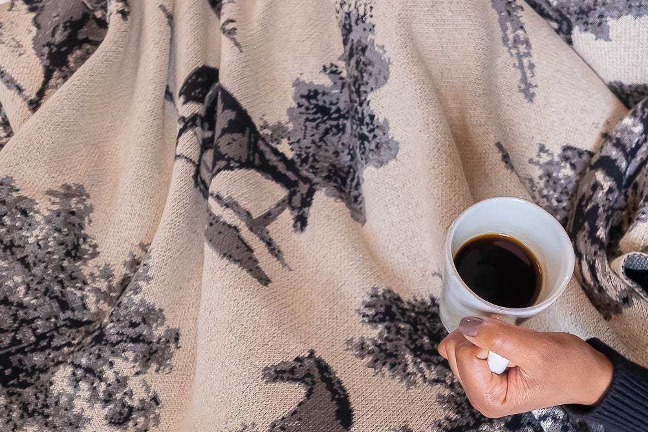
<question>Which is nearer in depth, the spot at pixel <44, 208> or the white ceramic mug at pixel <523, 232>?</question>
<answer>the white ceramic mug at pixel <523, 232></answer>
<question>What's the as-the-crow-flies distance from the white ceramic mug at pixel <523, 232> to the spot at pixel <44, 208>? A rough figure will do.</question>
<answer>about 36 cm</answer>
<question>Depth reading at the spot at pixel <336, 250>? A rough figure will do.</question>
<answer>about 62 cm</answer>
